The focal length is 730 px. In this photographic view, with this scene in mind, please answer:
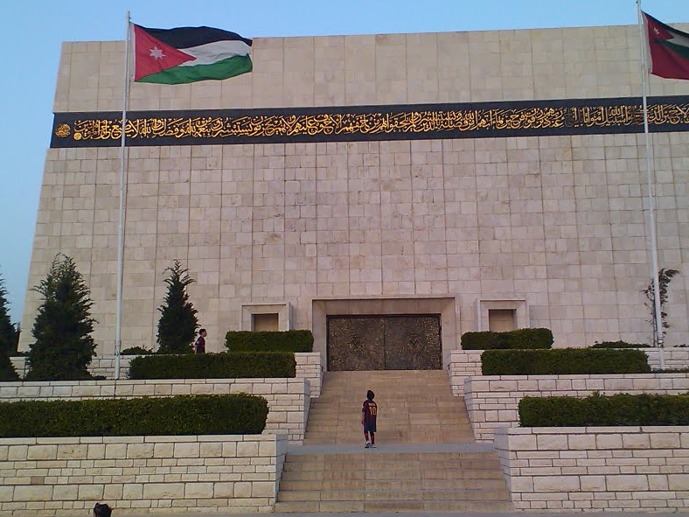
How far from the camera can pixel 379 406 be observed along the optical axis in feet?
55.1

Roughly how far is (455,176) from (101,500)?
15.6 metres

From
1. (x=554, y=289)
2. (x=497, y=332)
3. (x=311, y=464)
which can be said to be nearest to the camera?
(x=311, y=464)

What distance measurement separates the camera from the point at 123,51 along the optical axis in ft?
80.8

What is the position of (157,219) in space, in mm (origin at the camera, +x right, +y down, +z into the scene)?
(-6039, -1275, 23598)

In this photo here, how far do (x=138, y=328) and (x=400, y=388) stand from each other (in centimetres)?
936

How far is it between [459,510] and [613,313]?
13456 mm

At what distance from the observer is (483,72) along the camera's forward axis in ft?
78.7

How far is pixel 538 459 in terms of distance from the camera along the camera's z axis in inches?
420

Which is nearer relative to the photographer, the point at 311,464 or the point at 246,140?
the point at 311,464

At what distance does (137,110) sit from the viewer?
2447 centimetres

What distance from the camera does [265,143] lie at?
2395cm

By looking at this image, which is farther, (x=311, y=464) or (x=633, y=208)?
(x=633, y=208)

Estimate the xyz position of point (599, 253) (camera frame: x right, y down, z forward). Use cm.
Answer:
(796, -16, 2251)

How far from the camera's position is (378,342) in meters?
22.7

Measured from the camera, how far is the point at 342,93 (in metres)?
24.1

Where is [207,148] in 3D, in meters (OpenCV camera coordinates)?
(-4.52, -3.65, 24.07)

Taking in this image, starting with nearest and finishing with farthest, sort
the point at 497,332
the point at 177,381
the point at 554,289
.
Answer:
the point at 177,381, the point at 497,332, the point at 554,289

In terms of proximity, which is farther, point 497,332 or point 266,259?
point 266,259

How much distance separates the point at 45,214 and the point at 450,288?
13.4m

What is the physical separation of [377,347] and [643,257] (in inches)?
344

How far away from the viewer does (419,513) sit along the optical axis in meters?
10.3

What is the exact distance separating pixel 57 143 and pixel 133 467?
16.4m
